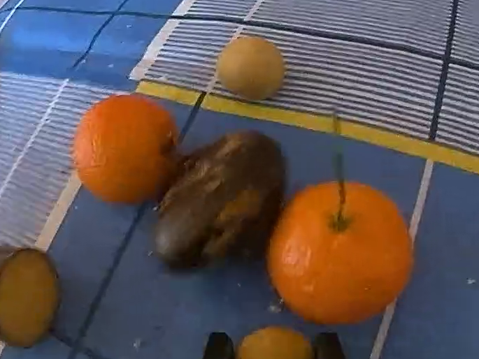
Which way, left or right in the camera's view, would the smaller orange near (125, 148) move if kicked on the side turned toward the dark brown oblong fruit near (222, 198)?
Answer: left
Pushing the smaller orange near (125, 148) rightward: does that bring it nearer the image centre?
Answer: yes
